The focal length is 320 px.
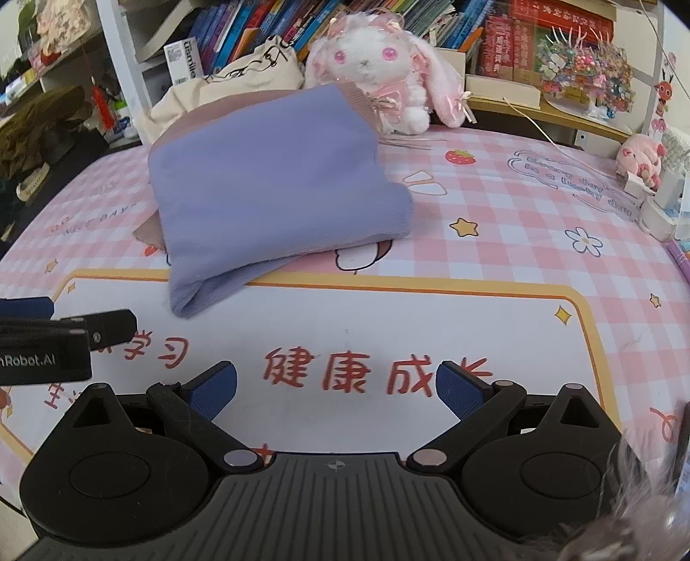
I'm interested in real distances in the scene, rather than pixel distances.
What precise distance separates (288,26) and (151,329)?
1.642ft

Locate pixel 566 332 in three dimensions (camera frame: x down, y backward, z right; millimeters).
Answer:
(31, -178, 159)

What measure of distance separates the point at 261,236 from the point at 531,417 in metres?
0.197

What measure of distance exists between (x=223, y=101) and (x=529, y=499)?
1.530 feet

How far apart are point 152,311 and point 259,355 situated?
107 millimetres

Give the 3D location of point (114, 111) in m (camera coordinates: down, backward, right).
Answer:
(-0.400, -0.519, -0.499)

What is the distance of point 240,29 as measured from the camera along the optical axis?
1.342 feet

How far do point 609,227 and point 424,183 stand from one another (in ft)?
0.694

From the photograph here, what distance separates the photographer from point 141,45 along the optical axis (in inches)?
15.85

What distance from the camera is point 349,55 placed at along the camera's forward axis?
0.316m

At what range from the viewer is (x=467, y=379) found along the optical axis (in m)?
0.103

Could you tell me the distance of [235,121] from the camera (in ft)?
0.891

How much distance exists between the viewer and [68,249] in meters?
0.317

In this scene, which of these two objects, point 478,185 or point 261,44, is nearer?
point 478,185

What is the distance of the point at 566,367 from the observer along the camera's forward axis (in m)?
0.163

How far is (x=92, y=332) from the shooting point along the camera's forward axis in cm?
11.9

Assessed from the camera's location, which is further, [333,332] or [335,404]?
[333,332]

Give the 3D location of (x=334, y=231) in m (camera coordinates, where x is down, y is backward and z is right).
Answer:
(-0.040, -0.228, 0.000)

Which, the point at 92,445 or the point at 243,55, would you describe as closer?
the point at 92,445

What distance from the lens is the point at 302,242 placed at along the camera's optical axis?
226mm

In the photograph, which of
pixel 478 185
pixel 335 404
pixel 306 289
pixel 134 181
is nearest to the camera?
pixel 335 404

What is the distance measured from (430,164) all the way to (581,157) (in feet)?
0.872

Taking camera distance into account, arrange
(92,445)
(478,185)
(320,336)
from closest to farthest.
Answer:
(92,445), (320,336), (478,185)
